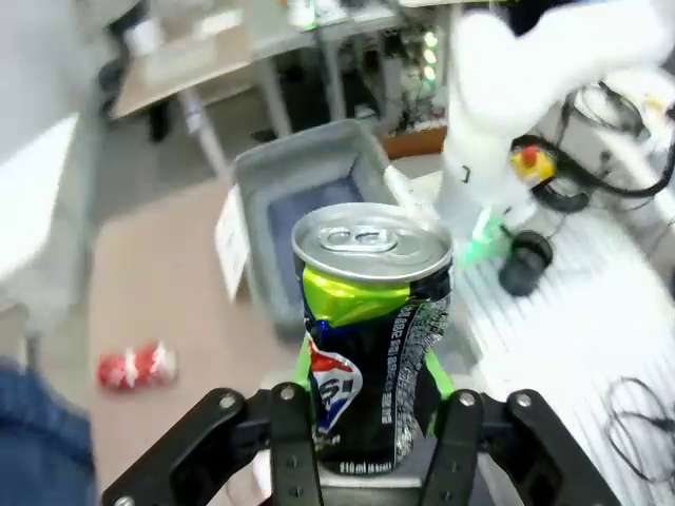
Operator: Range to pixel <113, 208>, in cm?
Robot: 202.6 cm
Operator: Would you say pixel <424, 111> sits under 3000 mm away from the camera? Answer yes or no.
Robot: yes
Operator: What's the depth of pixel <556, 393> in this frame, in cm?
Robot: 54.2 cm
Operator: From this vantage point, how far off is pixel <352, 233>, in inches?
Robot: 4.7 in
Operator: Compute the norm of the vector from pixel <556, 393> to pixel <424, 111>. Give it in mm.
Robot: 1544 mm
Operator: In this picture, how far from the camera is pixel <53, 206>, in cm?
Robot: 80.7 cm
